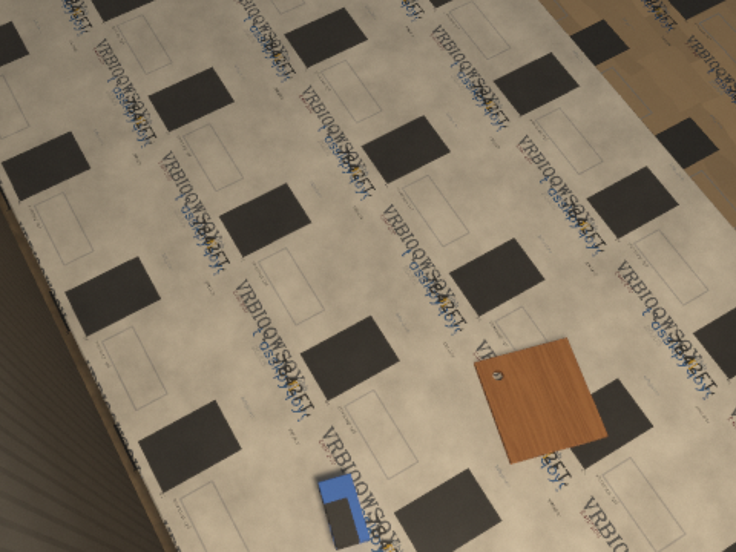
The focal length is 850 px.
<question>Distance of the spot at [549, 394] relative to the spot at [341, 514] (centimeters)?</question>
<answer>27.5</answer>
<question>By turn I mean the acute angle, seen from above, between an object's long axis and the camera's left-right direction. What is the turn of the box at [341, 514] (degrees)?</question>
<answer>73</answer>
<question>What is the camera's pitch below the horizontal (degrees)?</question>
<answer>66</answer>
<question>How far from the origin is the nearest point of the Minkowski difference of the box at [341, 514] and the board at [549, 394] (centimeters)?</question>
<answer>17.5</answer>
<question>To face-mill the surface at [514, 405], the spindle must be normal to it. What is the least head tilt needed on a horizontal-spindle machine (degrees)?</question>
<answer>90</answer>
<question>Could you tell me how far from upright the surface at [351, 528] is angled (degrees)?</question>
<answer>90</answer>
